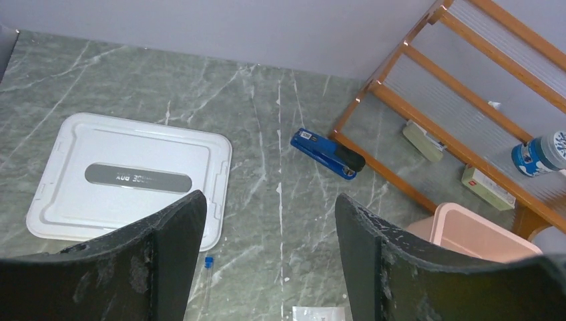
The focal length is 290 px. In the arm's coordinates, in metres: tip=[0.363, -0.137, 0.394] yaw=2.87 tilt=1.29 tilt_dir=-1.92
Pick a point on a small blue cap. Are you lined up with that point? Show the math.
Small blue cap: at (209, 260)
Where the gripper would land if it went straight down: (220, 255)
Error right in the picture ≈ -0.019 m
Error up in the picture ≈ -0.010 m
Picture right, in the arm's axes = (cos(yaw), sin(yaw)) = (cos(2.87), sin(2.87)) = (-0.963, 0.268)
Picture up, in the arm's axes = (-sin(yaw), cos(yaw)) = (-0.268, -0.963)
Move = error right * picture right + error up * picture up = -0.019 * (-0.963, 0.268) + (-0.010) * (-0.268, -0.963) = (0.021, 0.005) m
Target = tip + move = (0.363, -0.137) + (0.021, 0.005) = (0.384, -0.132) m
Distance to move = sqrt(0.021^2 + 0.005^2) = 0.022 m
Lined up (within 0.02 m)? 0.022 >= 0.02, so no
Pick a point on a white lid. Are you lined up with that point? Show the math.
White lid: at (126, 165)
Where the gripper would land if it went straight down: (220, 255)
Error right in the picture ≈ -0.173 m
Error up in the picture ≈ 0.139 m
Picture right, in the arm's axes = (cos(yaw), sin(yaw)) = (cos(2.87), sin(2.87)) = (-0.963, 0.268)
Picture up, in the arm's axes = (-sin(yaw), cos(yaw)) = (-0.268, -0.963)
Move = error right * picture right + error up * picture up = -0.173 * (-0.963, 0.268) + 0.139 * (-0.268, -0.963) = (0.129, -0.180) m
Target = tip + move = (0.363, -0.137) + (0.129, -0.180) = (0.492, -0.317) m
Distance to move = sqrt(0.129^2 + (-0.180)^2) = 0.221 m
Lined up (within 0.02 m)? 0.221 >= 0.02, so no
